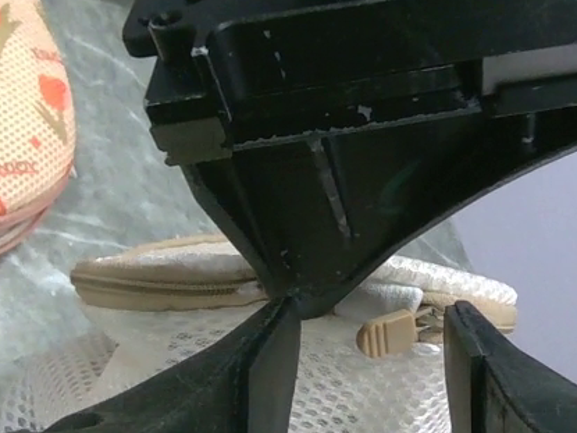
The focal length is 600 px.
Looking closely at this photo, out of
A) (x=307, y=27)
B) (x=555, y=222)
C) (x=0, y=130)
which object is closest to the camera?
(x=307, y=27)

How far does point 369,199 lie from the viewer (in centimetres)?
13.1

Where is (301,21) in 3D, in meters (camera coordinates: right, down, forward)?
(0.002, -0.025, 0.081)

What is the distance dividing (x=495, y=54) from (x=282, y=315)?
7.1 centimetres

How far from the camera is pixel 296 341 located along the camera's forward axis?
0.14 m

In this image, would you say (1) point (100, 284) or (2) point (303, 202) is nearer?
(2) point (303, 202)

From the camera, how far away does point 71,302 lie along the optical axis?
0.33m

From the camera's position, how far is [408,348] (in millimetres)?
158

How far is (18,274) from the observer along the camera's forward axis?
0.32m

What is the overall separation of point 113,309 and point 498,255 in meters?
0.53

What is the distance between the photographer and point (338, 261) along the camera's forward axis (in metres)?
0.15

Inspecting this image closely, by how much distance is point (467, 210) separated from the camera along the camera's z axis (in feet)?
2.15

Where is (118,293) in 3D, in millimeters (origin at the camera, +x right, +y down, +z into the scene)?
(-45, 21, 172)

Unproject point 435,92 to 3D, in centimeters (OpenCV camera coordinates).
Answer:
(2.3, -1.9, 9.2)

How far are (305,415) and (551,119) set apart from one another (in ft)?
0.35

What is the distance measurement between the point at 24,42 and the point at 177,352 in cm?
24.2

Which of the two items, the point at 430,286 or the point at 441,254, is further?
the point at 441,254

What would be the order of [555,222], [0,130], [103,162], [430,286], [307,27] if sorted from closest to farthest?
1. [307,27]
2. [430,286]
3. [0,130]
4. [103,162]
5. [555,222]

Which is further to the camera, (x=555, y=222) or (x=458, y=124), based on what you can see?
(x=555, y=222)

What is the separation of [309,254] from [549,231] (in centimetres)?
51.7

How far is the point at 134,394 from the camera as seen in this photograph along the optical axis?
91 millimetres

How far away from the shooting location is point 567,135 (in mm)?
104

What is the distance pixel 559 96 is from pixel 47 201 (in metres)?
0.28
